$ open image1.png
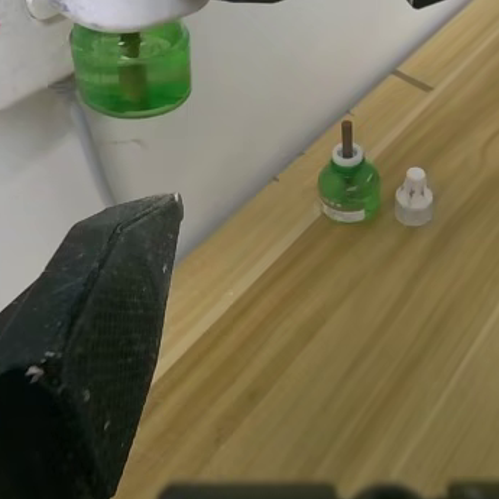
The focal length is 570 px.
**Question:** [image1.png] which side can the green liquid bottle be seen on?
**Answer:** left

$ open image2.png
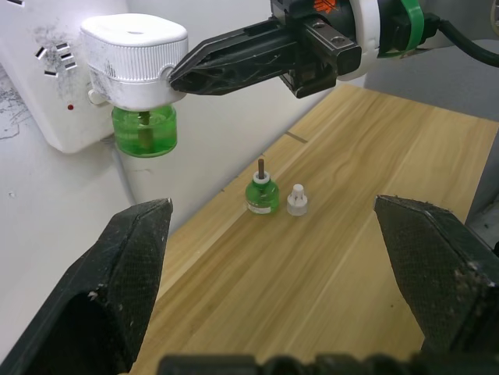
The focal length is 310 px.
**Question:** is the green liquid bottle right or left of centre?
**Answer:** left

